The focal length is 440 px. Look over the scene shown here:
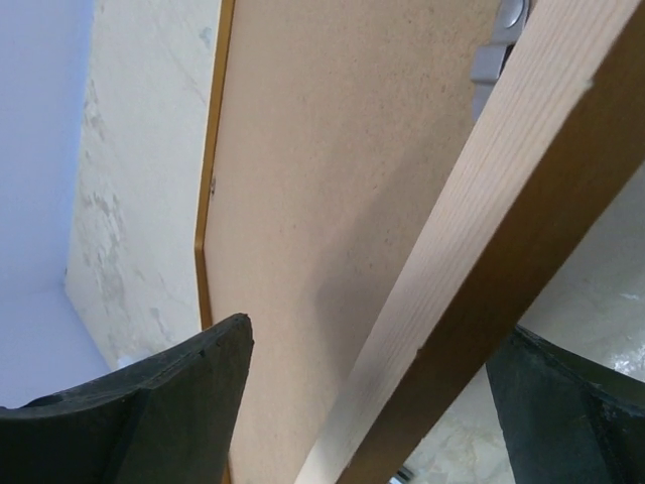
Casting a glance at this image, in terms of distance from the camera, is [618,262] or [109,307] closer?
[618,262]

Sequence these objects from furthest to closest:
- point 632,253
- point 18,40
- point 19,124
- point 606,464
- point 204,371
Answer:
point 19,124 → point 18,40 → point 632,253 → point 204,371 → point 606,464

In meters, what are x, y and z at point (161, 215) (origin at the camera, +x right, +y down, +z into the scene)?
(-0.189, -0.032, 0.545)

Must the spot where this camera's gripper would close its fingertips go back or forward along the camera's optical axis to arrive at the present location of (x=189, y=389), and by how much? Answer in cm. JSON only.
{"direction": "back", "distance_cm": 4.5}

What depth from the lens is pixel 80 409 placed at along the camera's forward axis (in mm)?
67

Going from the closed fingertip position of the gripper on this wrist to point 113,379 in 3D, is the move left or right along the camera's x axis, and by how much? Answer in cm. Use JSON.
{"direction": "left", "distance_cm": 5.6}

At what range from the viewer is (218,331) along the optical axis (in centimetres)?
12.5

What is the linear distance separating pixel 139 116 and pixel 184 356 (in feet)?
1.533

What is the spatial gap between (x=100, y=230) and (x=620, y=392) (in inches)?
29.21

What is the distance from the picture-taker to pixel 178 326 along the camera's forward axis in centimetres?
61.3

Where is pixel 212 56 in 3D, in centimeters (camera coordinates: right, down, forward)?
(-9.2, -15.7, 38.4)

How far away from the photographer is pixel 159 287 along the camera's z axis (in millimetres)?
620

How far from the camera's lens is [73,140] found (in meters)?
0.658

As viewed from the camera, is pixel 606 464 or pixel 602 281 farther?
pixel 602 281

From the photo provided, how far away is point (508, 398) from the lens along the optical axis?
115 mm

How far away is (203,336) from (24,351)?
37.41 inches

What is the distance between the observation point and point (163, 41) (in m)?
0.430

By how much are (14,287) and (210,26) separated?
29.91 inches

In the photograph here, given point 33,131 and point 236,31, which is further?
point 33,131

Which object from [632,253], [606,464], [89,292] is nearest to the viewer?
[606,464]

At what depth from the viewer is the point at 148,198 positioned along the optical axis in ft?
1.824

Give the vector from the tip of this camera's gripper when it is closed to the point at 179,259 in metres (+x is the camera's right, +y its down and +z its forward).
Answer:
(-0.185, -0.007, 0.402)

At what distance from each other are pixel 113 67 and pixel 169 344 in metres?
0.373

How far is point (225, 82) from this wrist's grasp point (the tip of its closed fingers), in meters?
0.288

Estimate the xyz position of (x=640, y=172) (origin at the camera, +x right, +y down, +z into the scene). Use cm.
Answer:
(14.8, -3.2, 18.8)

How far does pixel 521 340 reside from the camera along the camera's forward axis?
111 mm
